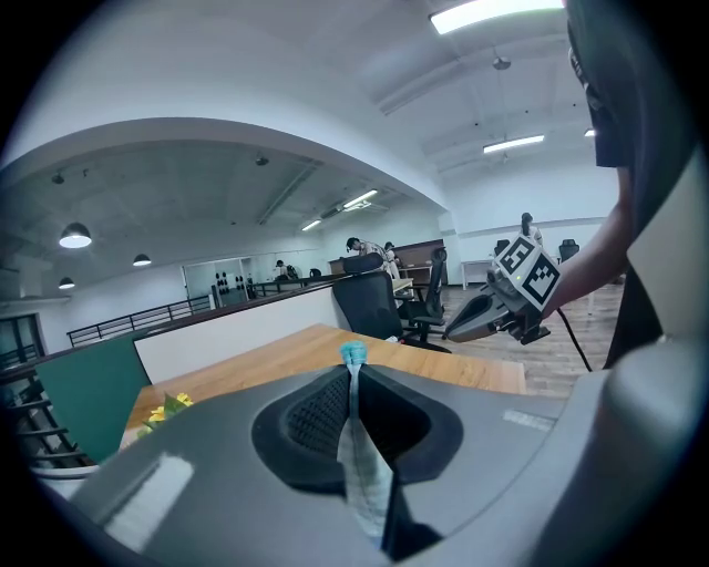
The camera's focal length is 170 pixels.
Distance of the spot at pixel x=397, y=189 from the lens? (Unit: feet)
7.9 feet
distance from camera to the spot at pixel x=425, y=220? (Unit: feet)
14.2 feet
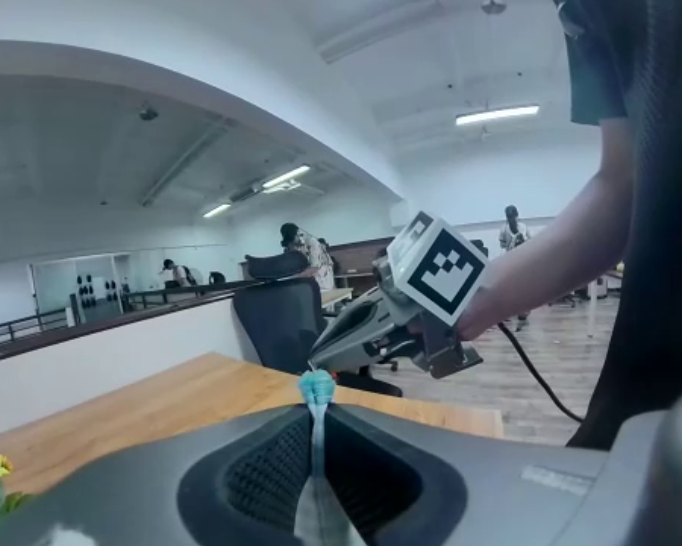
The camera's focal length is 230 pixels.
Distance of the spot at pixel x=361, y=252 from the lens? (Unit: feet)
15.3 feet
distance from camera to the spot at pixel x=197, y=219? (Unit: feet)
17.0 feet
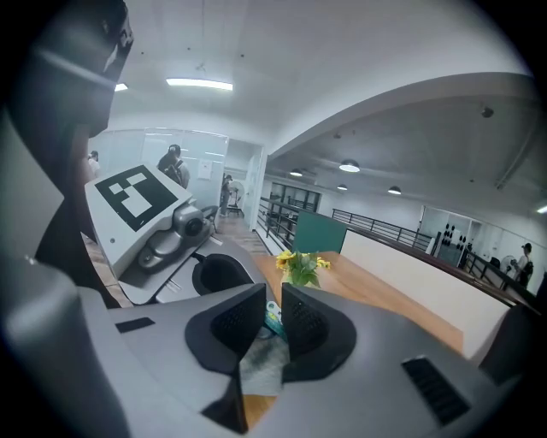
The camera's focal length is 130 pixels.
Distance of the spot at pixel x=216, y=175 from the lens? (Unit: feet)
9.7 feet
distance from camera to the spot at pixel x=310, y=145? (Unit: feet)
11.4 feet
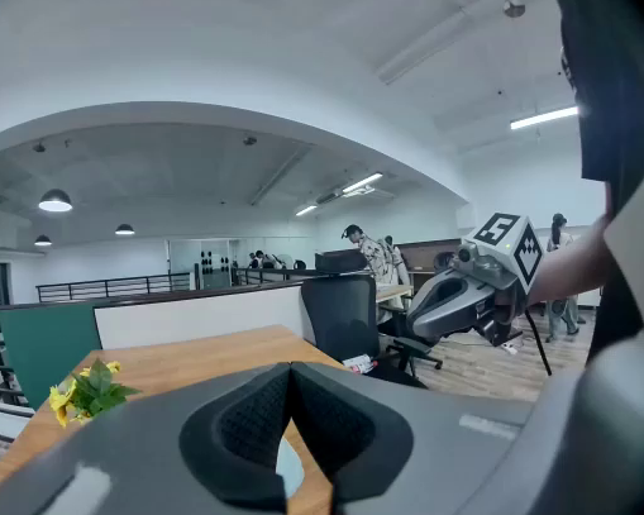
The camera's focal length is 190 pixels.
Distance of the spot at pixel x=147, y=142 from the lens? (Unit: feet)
6.7 feet
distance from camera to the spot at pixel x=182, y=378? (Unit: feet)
1.5 feet
